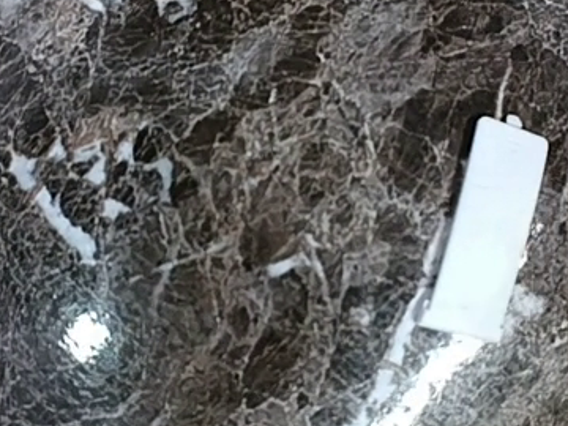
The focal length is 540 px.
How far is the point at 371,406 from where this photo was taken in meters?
0.15

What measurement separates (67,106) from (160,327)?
2.64 inches

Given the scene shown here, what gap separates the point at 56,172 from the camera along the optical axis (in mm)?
141

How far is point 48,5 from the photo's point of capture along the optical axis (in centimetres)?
13.9

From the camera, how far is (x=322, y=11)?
14.4 centimetres

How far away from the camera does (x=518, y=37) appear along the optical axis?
0.483ft

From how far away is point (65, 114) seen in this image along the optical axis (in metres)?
0.14

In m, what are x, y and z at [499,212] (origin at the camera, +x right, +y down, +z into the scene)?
(0.060, 0.000, 0.143)

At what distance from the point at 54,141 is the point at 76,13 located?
0.123 ft

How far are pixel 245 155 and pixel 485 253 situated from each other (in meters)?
0.07

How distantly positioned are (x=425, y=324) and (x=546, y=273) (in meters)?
0.04

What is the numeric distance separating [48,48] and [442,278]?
0.13 m

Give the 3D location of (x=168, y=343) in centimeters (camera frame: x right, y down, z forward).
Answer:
(-3.2, 3.6, 14.5)

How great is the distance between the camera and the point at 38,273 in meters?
0.14

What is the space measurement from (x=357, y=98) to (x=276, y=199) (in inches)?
1.39

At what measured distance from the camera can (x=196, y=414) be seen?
0.15 m

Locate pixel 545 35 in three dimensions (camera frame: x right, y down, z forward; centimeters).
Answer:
(8.1, -5.4, 14.8)

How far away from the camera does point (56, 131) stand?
141mm
